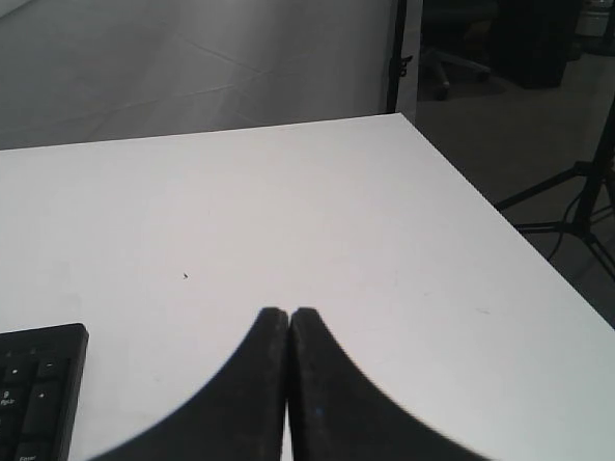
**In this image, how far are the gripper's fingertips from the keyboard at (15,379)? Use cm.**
23.7

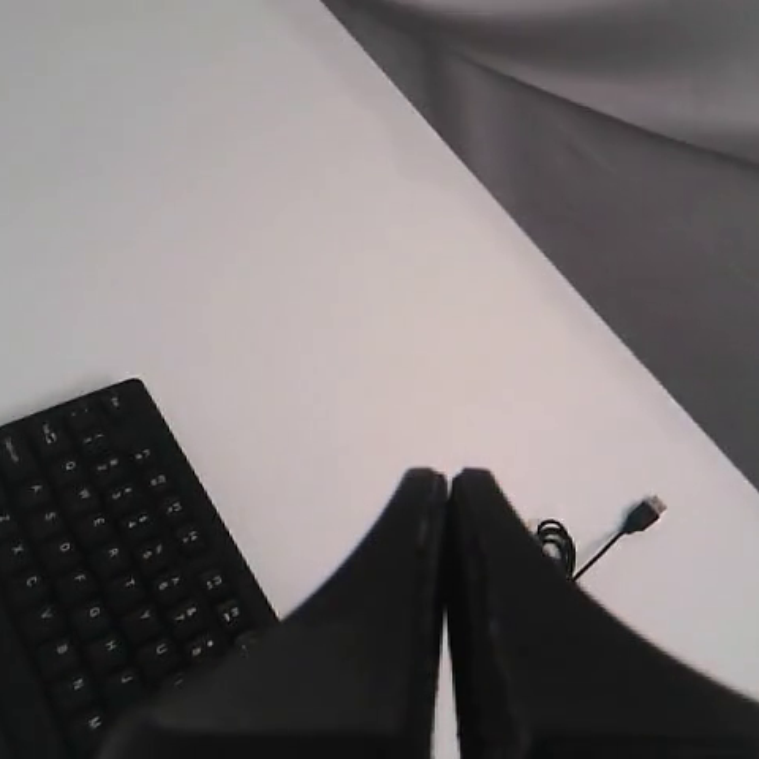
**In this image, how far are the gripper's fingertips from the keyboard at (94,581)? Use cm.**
33.9

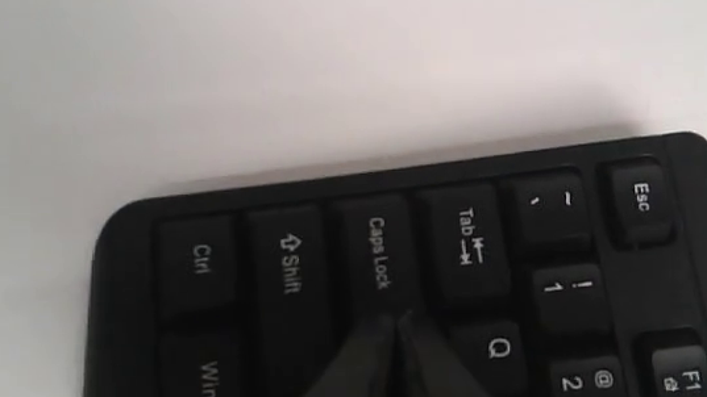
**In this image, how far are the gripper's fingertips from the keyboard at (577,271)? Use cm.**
4.7

